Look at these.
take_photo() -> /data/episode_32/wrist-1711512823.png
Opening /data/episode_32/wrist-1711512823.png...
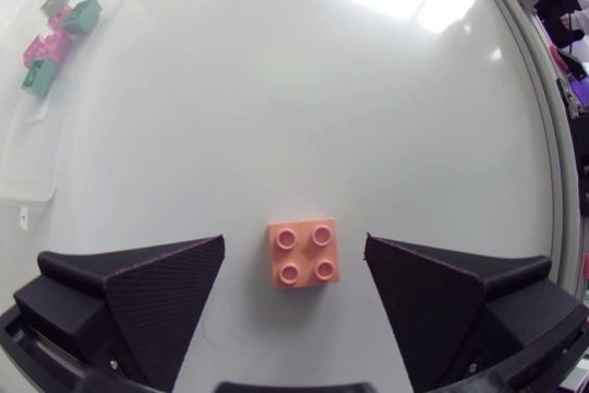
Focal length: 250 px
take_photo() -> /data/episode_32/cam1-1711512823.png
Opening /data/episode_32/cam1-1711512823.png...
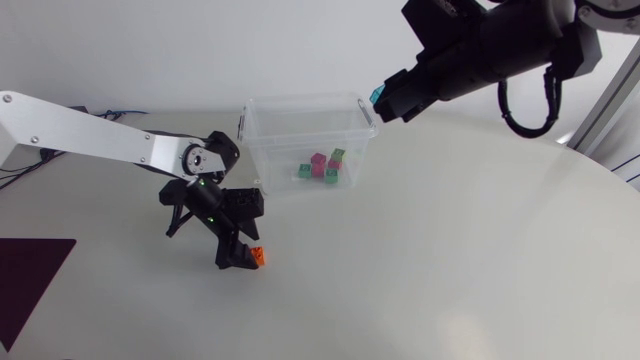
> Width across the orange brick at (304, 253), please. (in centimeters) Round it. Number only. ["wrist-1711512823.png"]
3
